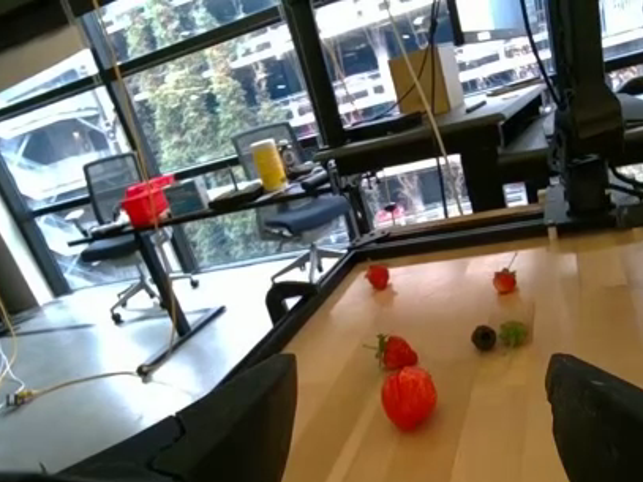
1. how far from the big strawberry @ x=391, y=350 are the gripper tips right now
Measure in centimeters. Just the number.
39.0
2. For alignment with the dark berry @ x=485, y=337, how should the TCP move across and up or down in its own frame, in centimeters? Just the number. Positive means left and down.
(-9.3, 16.0)
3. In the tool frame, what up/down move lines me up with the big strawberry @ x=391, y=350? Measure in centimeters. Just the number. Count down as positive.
16.9
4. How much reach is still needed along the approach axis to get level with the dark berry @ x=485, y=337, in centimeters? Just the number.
36.0
